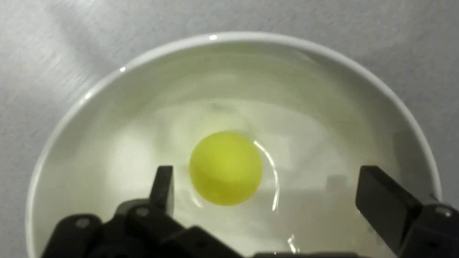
Of the two sideways gaps around the white bowl near (97, 152), is the gap to the left border the larger one?

no

Were the photo reflected across its horizontal midline, where would the white bowl near (97, 152) end up, right or left?

left

